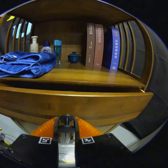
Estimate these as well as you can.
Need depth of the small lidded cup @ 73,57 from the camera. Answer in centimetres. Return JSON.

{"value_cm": 35.1}

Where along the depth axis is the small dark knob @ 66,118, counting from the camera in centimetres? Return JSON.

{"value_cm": 11.9}

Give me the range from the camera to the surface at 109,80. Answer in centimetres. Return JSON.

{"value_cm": 19.4}

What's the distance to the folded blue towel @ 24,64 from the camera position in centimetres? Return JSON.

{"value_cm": 14.1}

